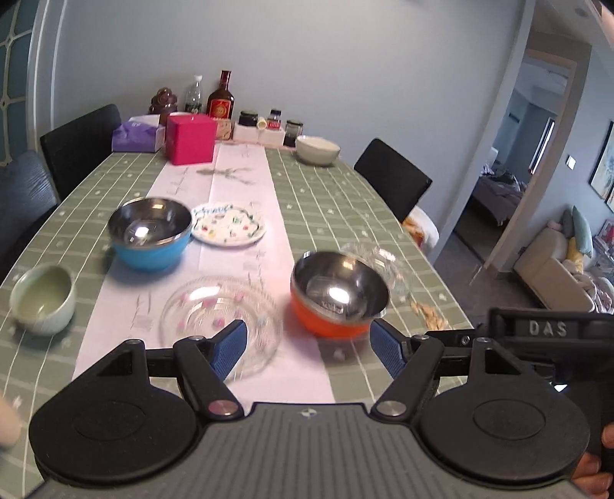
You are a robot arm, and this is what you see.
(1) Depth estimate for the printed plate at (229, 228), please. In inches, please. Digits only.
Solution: 19.2
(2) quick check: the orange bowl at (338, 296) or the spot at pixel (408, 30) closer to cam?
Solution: orange bowl at (338, 296)
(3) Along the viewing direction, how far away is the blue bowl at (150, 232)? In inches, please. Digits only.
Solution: 14.6
